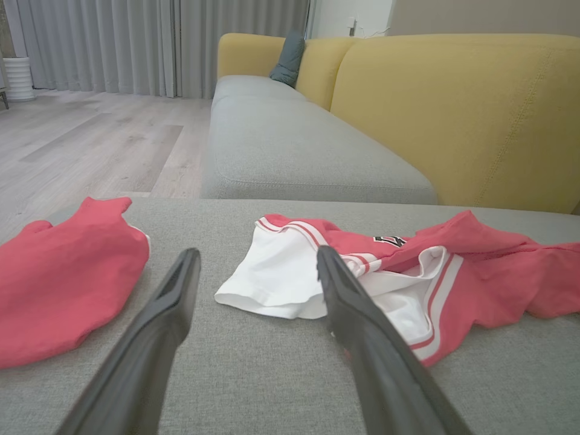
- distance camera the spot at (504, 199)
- ~0.713 metres
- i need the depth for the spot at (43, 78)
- ~3.041 metres
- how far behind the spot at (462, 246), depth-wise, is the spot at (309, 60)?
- ~1.804 metres
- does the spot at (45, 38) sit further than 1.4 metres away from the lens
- yes
